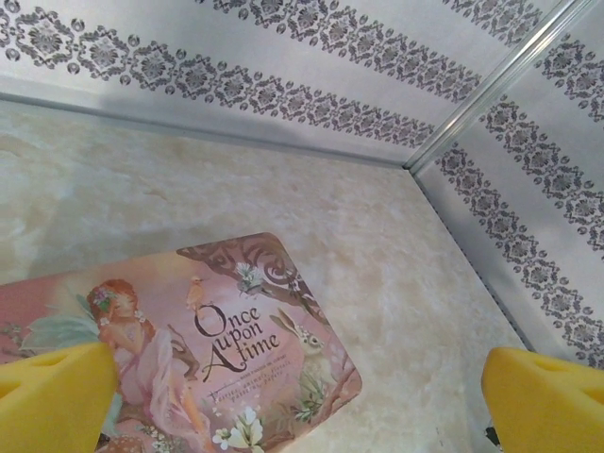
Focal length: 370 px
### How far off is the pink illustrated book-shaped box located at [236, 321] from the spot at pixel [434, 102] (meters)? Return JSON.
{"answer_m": 0.662}

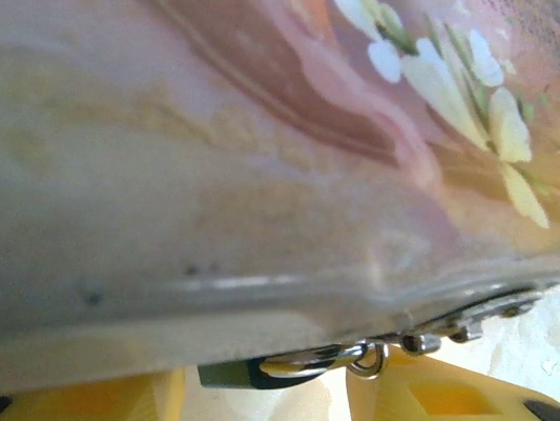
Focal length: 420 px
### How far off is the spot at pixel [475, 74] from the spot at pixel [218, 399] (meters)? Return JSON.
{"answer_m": 0.094}

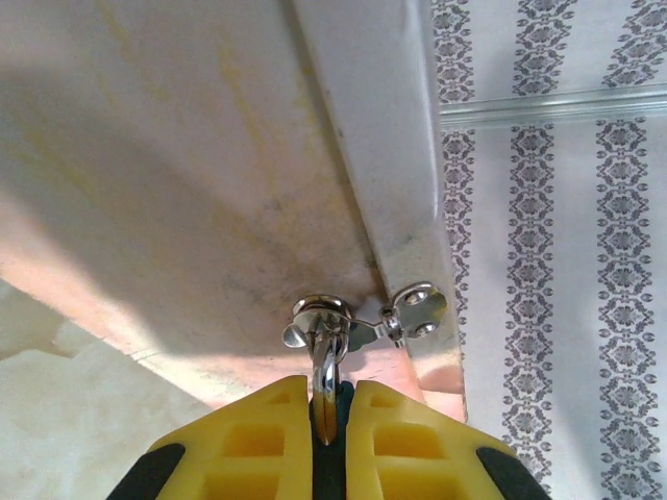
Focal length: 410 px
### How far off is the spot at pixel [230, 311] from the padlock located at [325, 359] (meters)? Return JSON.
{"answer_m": 0.031}

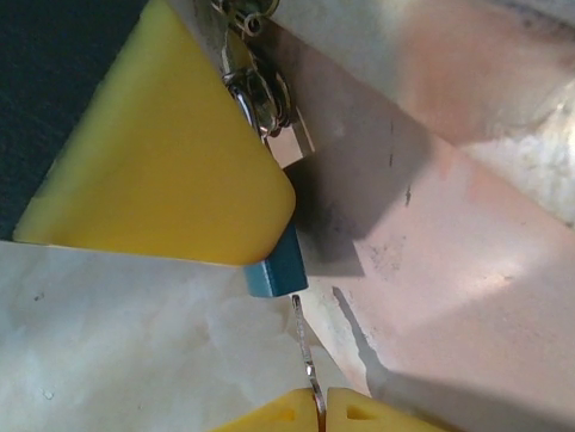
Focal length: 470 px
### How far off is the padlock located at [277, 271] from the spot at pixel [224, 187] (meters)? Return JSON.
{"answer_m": 0.022}

